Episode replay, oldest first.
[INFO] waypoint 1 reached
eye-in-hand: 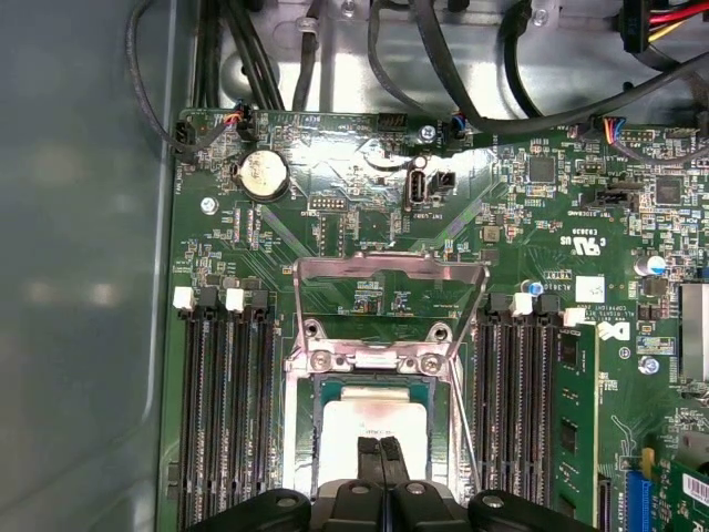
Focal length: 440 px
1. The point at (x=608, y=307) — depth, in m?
0.192
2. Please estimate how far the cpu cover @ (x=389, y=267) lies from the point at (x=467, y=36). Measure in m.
0.121
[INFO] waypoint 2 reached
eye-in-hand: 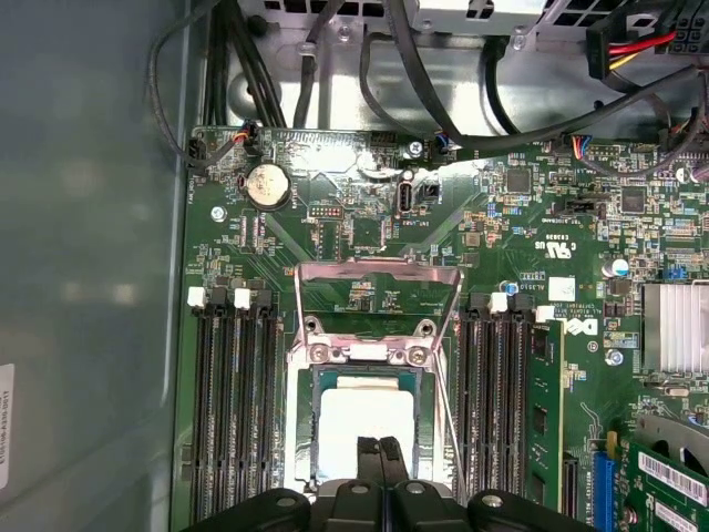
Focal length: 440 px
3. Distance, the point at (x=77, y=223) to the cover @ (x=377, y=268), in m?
0.124
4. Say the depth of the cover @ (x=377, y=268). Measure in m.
0.210
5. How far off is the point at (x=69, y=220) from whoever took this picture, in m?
0.126
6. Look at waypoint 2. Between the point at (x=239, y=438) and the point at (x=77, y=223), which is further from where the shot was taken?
point at (x=239, y=438)
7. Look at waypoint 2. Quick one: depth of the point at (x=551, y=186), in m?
0.216
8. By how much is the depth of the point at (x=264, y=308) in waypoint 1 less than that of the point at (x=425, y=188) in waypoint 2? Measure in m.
0.036
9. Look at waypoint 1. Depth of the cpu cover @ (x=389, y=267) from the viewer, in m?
0.191
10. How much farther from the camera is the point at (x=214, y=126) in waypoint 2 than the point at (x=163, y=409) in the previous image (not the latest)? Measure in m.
0.031
